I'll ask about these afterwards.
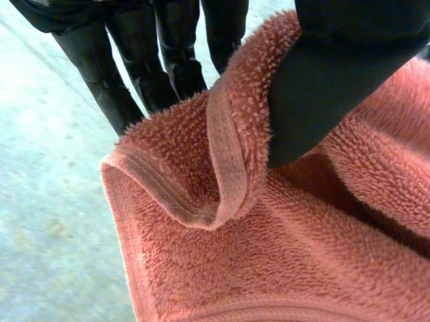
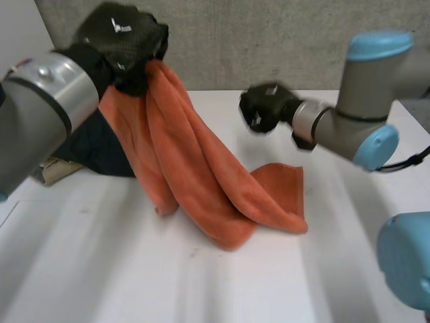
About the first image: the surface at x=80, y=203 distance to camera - 58 cm
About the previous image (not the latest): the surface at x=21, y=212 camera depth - 54 cm
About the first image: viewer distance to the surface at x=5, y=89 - 56 cm
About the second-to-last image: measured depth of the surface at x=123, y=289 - 58 cm
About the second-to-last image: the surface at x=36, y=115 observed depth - 58 cm
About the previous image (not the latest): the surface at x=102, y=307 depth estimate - 57 cm
